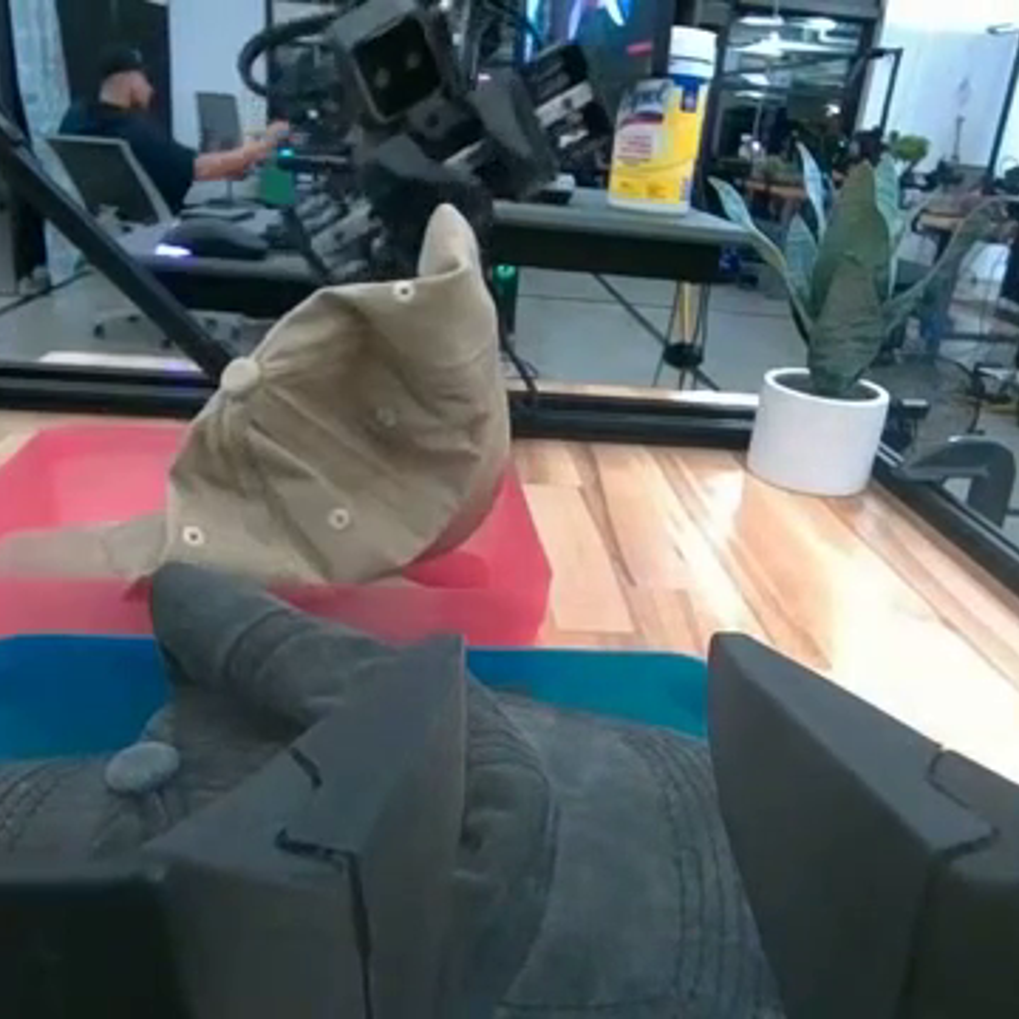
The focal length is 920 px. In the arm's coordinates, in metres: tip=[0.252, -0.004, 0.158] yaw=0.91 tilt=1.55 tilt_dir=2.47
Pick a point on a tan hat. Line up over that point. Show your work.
Tan hat: at (341, 457)
Where the gripper would land: below the picture
Offset right in the picture ≈ -0.070 m
Offset up in the picture ≈ 0.243 m
Picture right, in the arm's axes = (cos(yaw), sin(yaw)) = (cos(0.91), sin(0.91)) = (0.614, 0.790)
Picture up, in the arm's axes = (-sin(yaw), cos(yaw)) = (-0.790, 0.614)
Move = offset right * picture right + offset up * picture up = -0.070 * (0.614, 0.790) + 0.243 * (-0.790, 0.614) = (-0.235, 0.094) m
New position = tip + move = (0.252, -0.004) + (-0.235, 0.094) = (0.017, 0.090) m
Length of the move = sqrt((-0.235)^2 + 0.094^2) = 0.253 m
Lined up already (within 0.02 m)? 0.253 >= 0.02, so no
